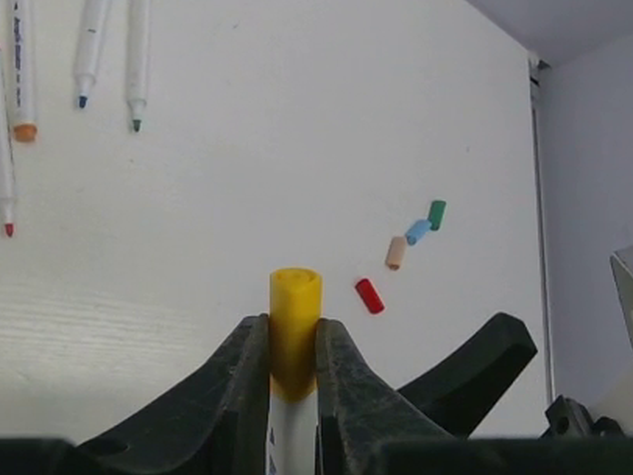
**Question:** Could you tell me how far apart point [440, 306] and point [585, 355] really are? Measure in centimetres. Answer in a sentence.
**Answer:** It comes to 27.0 centimeters.

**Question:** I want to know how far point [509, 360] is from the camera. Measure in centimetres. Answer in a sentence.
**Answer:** Point [509, 360] sits about 21.9 centimeters away.

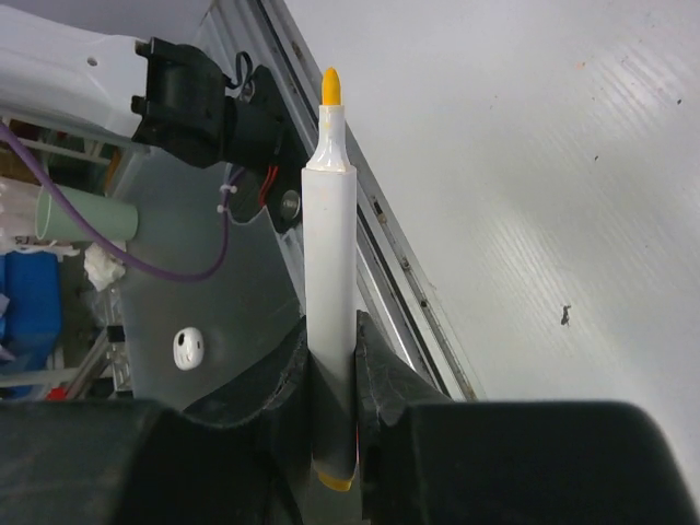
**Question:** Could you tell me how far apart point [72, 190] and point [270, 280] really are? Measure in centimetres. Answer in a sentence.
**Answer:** It comes to 39.4 centimeters.

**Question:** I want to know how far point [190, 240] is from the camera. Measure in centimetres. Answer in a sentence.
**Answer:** Point [190, 240] sits about 57.1 centimeters away.

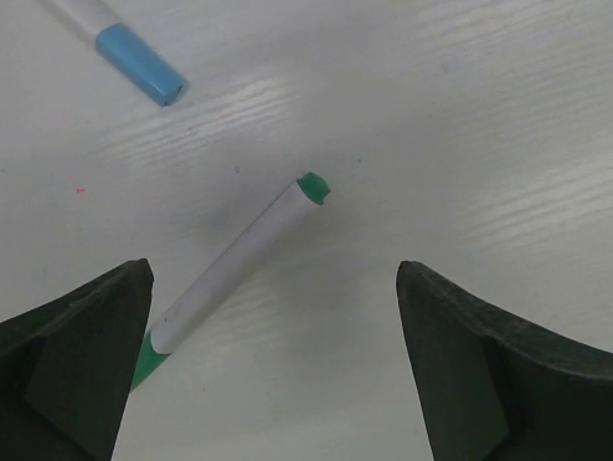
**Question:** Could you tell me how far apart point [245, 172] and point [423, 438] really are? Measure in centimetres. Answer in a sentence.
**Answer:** It comes to 13.4 centimeters.

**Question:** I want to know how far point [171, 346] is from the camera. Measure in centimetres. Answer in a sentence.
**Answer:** Point [171, 346] sits about 19.8 centimeters away.

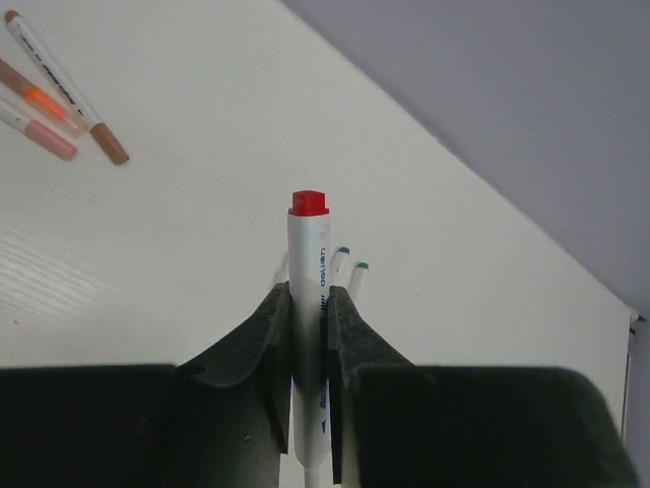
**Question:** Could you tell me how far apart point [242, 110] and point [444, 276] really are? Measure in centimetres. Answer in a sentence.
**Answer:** It comes to 28.3 centimeters.

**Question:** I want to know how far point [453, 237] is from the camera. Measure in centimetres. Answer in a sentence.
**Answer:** Point [453, 237] sits about 48.0 centimeters away.

